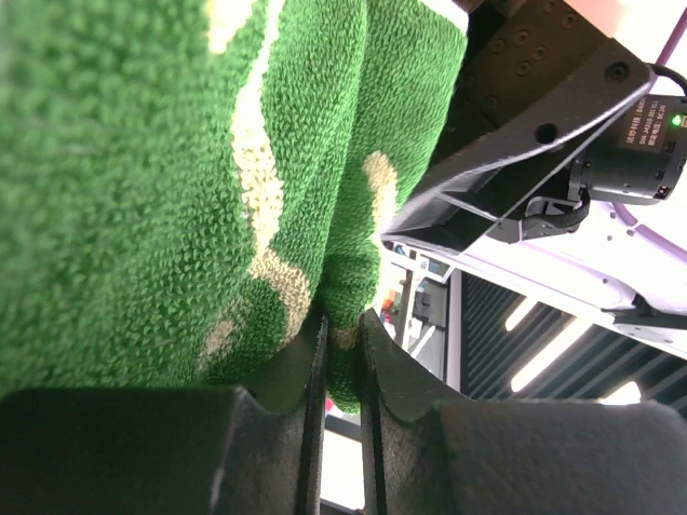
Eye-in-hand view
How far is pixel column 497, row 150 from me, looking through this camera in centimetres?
15.4 cm.
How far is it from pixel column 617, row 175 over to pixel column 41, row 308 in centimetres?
26.1 cm.
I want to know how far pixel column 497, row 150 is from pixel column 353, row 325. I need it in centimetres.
8.5 cm.
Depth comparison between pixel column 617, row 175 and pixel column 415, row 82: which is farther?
Pixel column 617, row 175.
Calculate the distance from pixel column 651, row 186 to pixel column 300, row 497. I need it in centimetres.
24.4 cm.
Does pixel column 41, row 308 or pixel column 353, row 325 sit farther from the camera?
Pixel column 353, row 325.
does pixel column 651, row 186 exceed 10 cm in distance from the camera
Yes.
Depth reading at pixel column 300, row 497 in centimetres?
6.8 cm.
